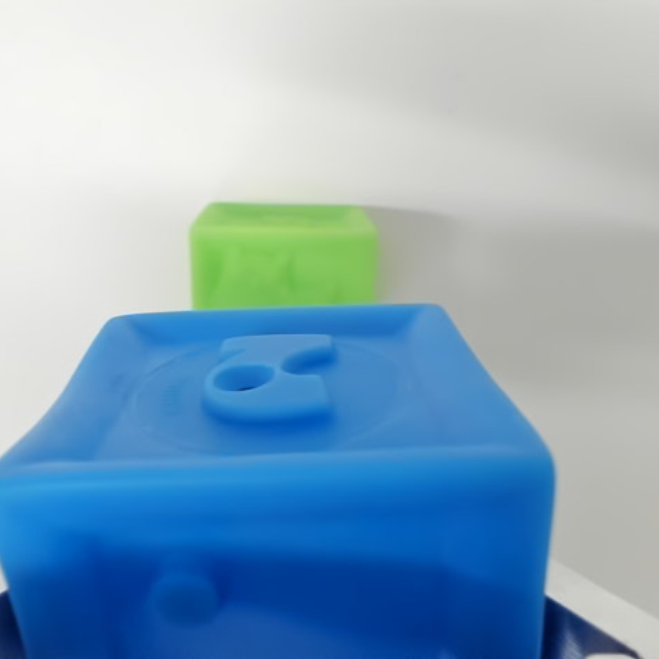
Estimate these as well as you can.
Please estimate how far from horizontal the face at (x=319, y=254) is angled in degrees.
3

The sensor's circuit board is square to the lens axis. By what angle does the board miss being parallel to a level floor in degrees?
17

